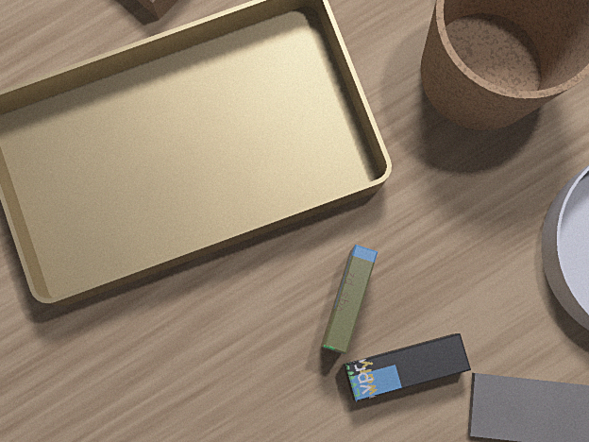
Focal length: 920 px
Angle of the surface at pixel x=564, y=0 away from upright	4 degrees
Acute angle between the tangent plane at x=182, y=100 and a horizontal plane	0 degrees
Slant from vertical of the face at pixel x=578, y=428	90 degrees
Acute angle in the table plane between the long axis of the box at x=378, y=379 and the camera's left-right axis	15 degrees
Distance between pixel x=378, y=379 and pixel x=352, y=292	0.045 m
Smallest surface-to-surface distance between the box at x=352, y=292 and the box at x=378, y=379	0.005 m
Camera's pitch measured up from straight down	8 degrees
